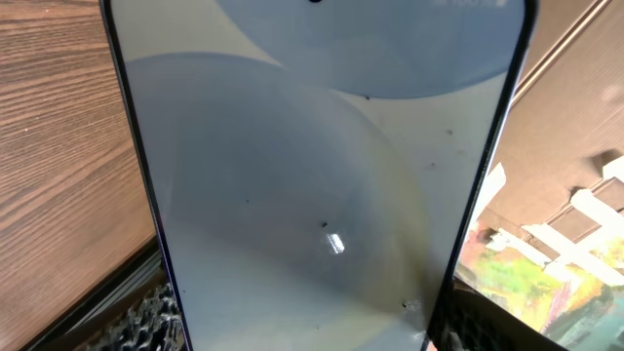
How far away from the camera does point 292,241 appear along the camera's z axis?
0.083m

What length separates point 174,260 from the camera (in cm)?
8.5

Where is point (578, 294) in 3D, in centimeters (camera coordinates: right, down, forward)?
(84.2, 37.7, 99.5)

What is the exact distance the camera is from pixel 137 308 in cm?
7.0

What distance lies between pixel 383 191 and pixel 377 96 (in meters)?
0.023

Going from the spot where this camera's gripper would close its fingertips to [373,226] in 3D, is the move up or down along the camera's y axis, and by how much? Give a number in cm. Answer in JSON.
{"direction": "up", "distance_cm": 2.1}

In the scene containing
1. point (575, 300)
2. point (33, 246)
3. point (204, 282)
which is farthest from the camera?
point (575, 300)

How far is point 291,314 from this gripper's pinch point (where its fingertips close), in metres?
0.010

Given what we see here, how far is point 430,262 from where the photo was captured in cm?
8.4

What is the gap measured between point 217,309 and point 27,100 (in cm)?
18.3

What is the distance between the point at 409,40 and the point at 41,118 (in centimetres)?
23.1

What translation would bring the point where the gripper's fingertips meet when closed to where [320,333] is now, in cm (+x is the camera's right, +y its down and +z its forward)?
(0.3, 1.6, 0.3)

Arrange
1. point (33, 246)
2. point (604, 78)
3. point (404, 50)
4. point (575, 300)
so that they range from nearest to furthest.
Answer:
point (404, 50) < point (33, 246) < point (604, 78) < point (575, 300)

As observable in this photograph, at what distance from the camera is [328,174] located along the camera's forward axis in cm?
7.4

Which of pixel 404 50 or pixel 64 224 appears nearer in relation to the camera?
pixel 404 50

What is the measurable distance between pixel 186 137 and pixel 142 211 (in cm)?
35.4

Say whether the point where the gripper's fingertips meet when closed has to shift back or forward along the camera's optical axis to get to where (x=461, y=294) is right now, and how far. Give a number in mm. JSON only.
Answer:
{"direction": "back", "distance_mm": 17}

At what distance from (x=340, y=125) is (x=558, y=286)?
127.3cm

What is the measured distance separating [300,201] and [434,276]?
0.138ft

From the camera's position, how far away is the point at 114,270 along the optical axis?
391 millimetres

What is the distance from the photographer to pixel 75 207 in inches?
10.47

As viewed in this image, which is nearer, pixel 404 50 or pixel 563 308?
pixel 404 50

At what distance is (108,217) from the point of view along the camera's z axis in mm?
318

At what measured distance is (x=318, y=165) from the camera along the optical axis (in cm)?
7.3

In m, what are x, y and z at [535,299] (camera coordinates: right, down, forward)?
(0.754, 0.419, 1.062)

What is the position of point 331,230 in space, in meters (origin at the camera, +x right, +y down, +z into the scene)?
(0.005, 0.014, 0.081)

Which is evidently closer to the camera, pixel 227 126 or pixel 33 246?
pixel 227 126
